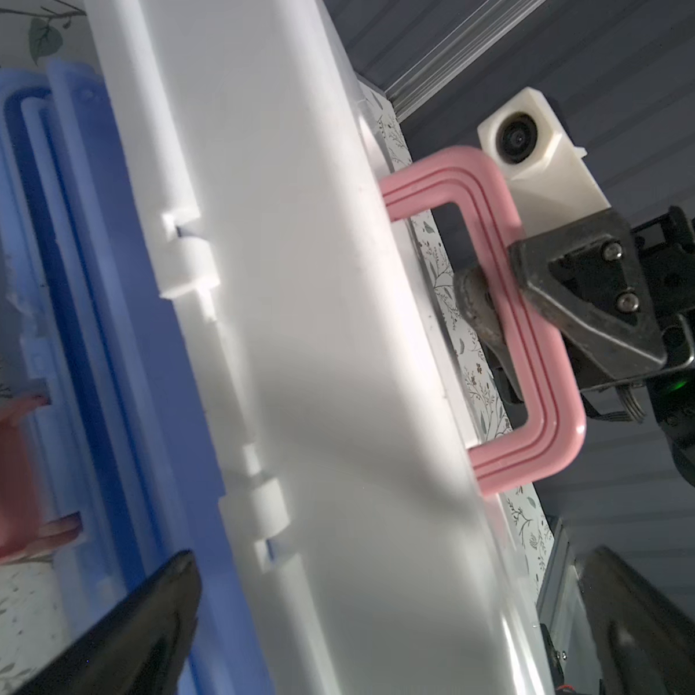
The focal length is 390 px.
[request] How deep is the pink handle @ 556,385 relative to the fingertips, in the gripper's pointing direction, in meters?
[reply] 0.050
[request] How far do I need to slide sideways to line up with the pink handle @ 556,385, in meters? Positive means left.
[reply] -0.057
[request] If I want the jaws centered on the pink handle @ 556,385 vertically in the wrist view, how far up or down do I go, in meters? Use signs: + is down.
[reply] -0.018
